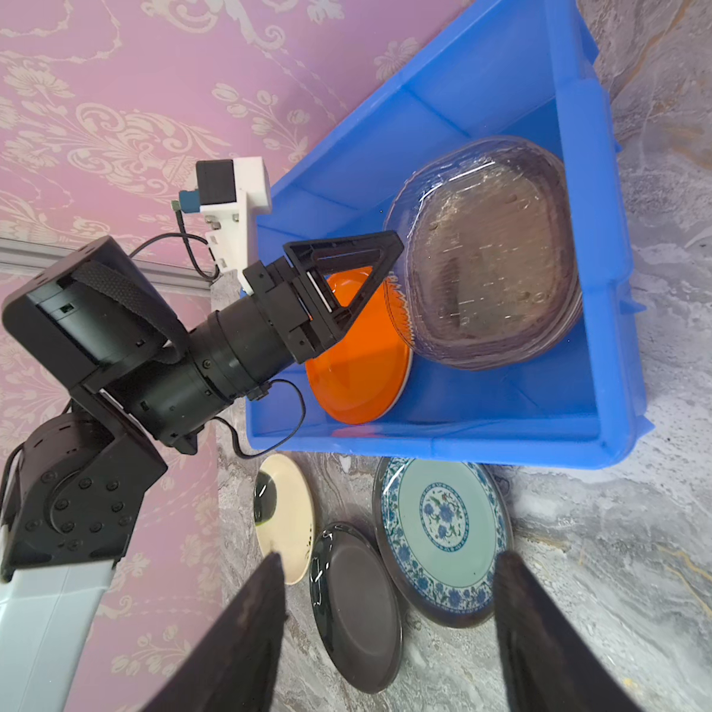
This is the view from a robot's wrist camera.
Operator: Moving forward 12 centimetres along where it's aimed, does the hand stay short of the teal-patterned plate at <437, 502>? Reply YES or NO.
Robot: YES
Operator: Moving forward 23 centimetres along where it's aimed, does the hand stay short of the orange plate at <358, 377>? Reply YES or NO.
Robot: YES
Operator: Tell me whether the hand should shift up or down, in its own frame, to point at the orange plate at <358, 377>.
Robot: To aim directly at the orange plate at <358, 377>, the end effector must shift, in its own frame, down.
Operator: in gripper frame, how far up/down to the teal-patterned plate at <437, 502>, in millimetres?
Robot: Move 188 millimetres down.
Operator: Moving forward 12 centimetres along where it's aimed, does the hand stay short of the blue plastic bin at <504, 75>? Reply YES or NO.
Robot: YES
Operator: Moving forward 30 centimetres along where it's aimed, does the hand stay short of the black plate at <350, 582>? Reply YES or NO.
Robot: NO
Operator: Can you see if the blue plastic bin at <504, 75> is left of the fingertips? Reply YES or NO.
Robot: NO
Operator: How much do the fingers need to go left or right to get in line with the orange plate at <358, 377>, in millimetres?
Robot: From here, 30 millimetres to the left.
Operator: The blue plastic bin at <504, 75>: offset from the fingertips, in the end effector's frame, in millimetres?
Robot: Go 79 millimetres to the right, 121 millimetres up and 257 millimetres forward.
